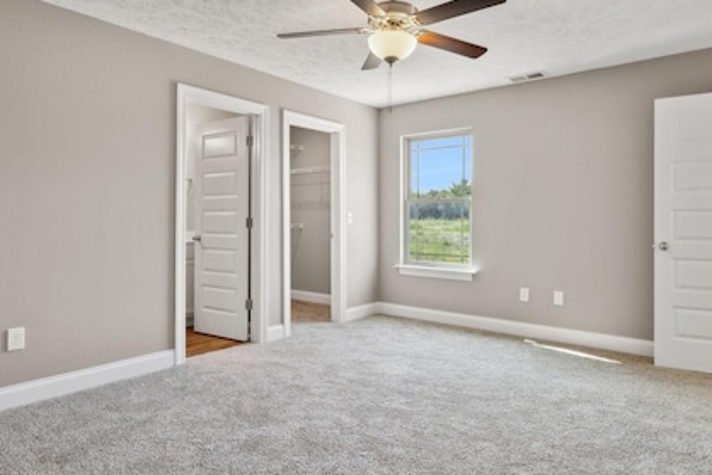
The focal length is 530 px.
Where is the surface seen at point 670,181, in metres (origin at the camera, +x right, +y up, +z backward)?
(2.39, 0.43, -4.00)

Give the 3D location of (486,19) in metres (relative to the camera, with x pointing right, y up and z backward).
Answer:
(0.88, 1.46, -3.51)

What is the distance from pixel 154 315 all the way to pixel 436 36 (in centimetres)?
279

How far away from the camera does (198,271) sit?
17.2ft

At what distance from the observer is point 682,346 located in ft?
13.0

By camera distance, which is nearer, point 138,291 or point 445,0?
point 445,0

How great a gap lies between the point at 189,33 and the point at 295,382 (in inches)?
102

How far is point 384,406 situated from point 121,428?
4.82 feet

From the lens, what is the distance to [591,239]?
185 inches

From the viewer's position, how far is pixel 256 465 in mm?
2425

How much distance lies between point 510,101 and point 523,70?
516mm

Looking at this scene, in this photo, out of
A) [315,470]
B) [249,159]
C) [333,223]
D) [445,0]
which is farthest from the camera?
[333,223]

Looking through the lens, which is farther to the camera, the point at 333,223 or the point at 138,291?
the point at 333,223

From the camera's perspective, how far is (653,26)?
11.9 ft

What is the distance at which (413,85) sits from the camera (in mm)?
5145

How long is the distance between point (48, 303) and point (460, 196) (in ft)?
12.8

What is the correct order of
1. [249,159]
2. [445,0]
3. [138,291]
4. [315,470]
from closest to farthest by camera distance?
[315,470]
[445,0]
[138,291]
[249,159]

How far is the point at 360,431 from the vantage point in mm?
2812

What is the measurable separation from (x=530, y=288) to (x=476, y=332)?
68cm

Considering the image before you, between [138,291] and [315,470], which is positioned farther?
[138,291]

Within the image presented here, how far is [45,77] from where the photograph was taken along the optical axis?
10.8ft

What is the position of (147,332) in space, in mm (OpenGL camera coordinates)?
(-1536, -701, -3911)

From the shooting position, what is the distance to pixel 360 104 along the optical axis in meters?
5.91
